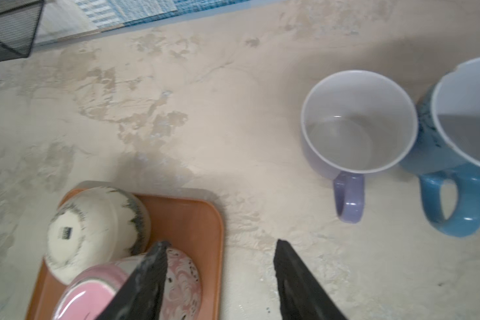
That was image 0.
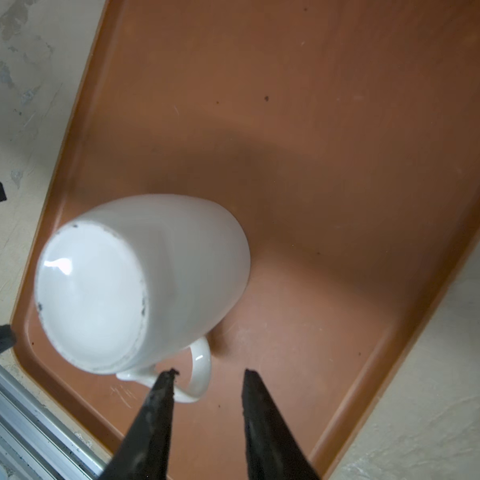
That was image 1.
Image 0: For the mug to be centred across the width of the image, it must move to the left.
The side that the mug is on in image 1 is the left.
